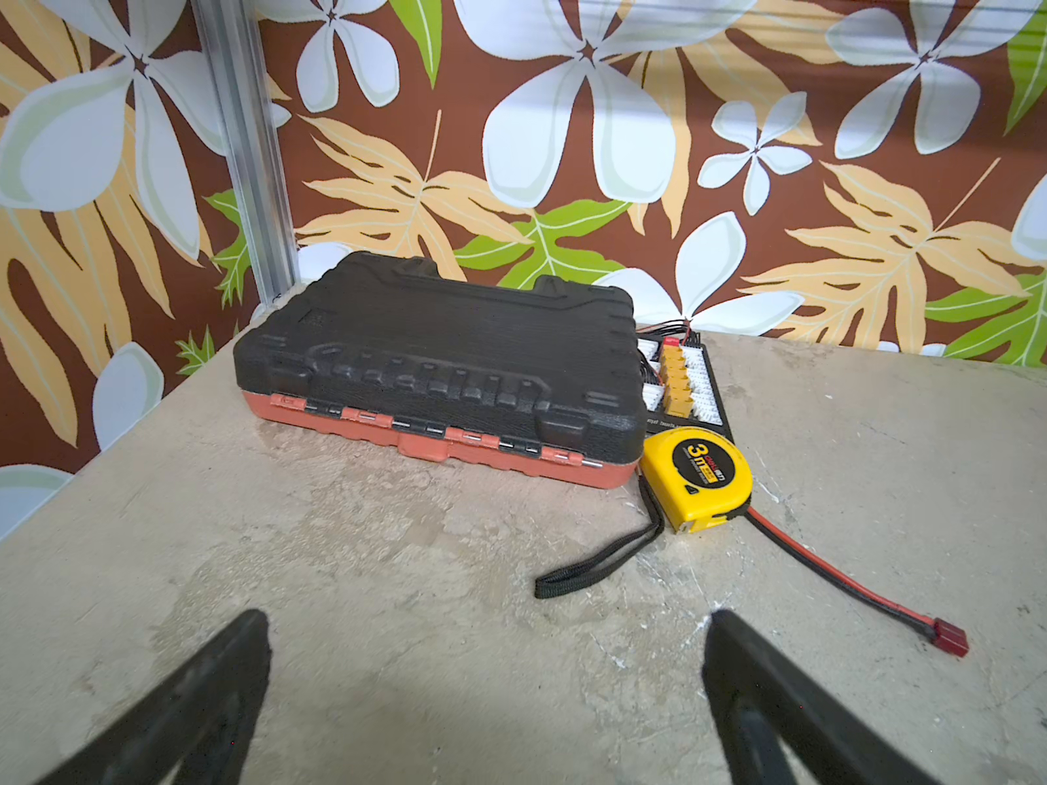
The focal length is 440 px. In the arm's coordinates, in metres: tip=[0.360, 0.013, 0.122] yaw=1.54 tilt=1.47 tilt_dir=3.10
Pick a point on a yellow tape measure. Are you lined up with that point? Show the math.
Yellow tape measure: pixel (696, 476)
Spot straight below the gripper: below the picture
Offset right in the picture ≈ 0.132 m
Offset up in the picture ≈ 0.139 m
Picture right, in the arm's axes = (cos(yaw), sin(yaw)) = (cos(1.54), sin(1.54)) = (0.031, 1.000)
Picture up, in the arm's axes = (-sin(yaw), cos(yaw)) = (-1.000, 0.031)
Move = offset right · picture right + offset up · picture up = 0.132 · (0.031, 1.000) + 0.139 · (-1.000, 0.031) = (-0.135, 0.136) m
New position = tip + move = (0.360, 0.013) + (-0.135, 0.136) = (0.225, 0.149) m
Length of the move = √((-0.135)² + 0.136²) = 0.192 m
Lined up (within 0.02 m)? 0.192 ≥ 0.02, so no
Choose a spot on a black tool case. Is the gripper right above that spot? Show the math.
Black tool case: pixel (439, 367)
Spot straight below the gripper: below the picture
Offset right in the picture ≈ -0.023 m
Offset up in the picture ≈ 0.184 m
Picture right, in the arm's axes = (cos(yaw), sin(yaw)) = (cos(1.54), sin(1.54)) = (0.031, 1.000)
Picture up, in the arm's axes = (-sin(yaw), cos(yaw)) = (-1.000, 0.031)
Move = offset right · picture right + offset up · picture up = -0.023 · (0.031, 1.000) + 0.184 · (-1.000, 0.031) = (-0.185, -0.017) m
New position = tip + move = (0.360, 0.013) + (-0.185, -0.017) = (0.175, -0.004) m
Length of the move = √((-0.185)² + (-0.017)²) = 0.186 m
Lined up (within 0.02 m)? 0.186 ≥ 0.02, so no
